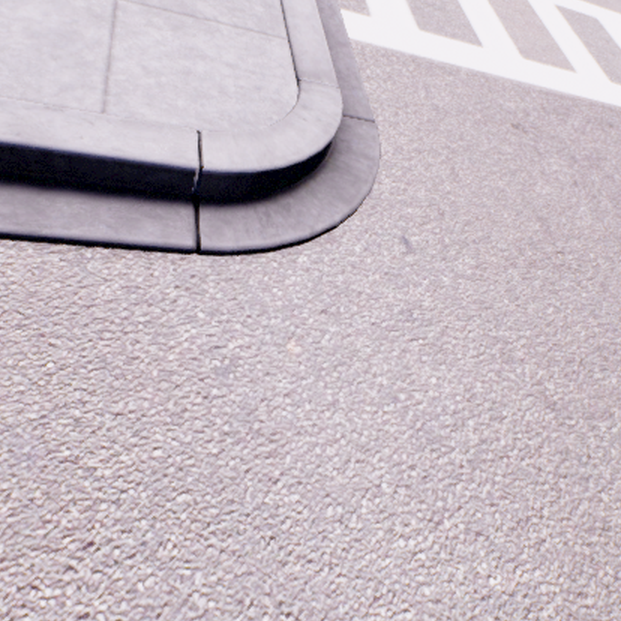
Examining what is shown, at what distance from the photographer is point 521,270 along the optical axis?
3.58m

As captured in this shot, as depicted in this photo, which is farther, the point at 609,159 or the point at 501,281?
the point at 609,159

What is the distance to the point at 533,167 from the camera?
445 centimetres

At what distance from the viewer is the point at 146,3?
3.46 metres

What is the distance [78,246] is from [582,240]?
3831mm

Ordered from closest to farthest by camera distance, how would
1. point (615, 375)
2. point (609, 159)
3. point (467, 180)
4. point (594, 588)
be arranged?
point (594, 588) → point (615, 375) → point (467, 180) → point (609, 159)

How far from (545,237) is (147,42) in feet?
10.8

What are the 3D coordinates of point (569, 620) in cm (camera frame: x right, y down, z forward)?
(124, 149, 227)

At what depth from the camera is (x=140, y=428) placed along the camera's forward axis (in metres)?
2.14

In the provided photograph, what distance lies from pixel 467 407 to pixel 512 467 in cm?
39

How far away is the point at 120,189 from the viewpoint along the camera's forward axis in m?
2.74

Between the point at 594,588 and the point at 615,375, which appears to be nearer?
the point at 594,588

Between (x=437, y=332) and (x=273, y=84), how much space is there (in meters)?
2.06

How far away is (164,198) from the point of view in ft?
9.21

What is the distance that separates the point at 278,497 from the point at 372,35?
179 inches

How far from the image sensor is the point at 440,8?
5.75 meters

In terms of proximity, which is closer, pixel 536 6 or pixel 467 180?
pixel 467 180

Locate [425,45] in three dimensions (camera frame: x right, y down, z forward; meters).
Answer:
(1.20, -2.76, 5.10)

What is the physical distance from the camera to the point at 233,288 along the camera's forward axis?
2.70 metres

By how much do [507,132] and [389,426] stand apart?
346cm

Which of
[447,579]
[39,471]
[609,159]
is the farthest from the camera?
[609,159]

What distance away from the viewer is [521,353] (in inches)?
123

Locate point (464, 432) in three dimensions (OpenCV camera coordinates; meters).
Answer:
(0.86, 0.68, 2.66)
